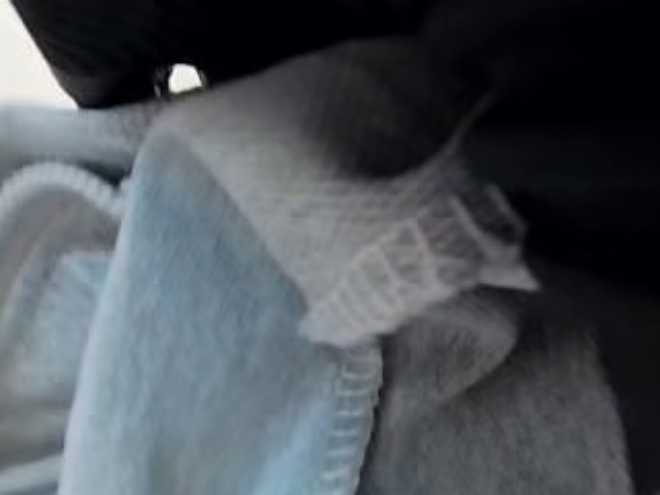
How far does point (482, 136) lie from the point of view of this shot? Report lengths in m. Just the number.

0.07

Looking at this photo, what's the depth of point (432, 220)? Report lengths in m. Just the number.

0.08

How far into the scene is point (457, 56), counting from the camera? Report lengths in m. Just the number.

0.07

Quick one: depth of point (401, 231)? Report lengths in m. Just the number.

0.08

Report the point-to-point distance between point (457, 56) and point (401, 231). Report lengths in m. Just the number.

0.02

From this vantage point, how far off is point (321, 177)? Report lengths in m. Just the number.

0.08

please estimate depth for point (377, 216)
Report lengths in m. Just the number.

0.08

